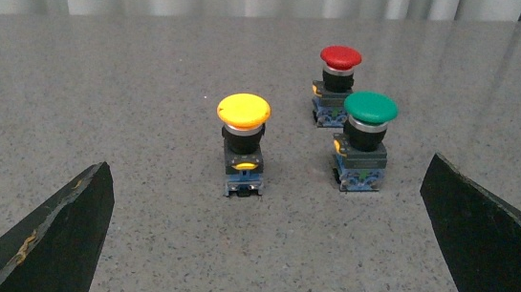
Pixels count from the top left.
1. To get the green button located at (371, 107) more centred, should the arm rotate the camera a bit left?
No
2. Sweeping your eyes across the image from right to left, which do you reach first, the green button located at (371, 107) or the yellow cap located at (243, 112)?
The green button
